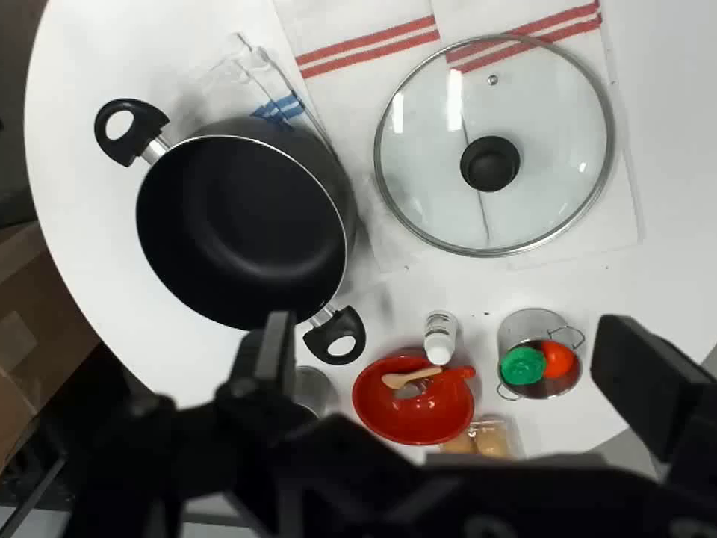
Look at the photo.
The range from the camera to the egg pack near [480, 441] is 77.4 cm.
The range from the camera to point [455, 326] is 71.3 cm.
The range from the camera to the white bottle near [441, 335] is 68.5 cm.
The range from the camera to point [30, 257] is 133.2 cm.
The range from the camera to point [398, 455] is 9.0 cm.
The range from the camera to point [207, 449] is 10.9 cm.
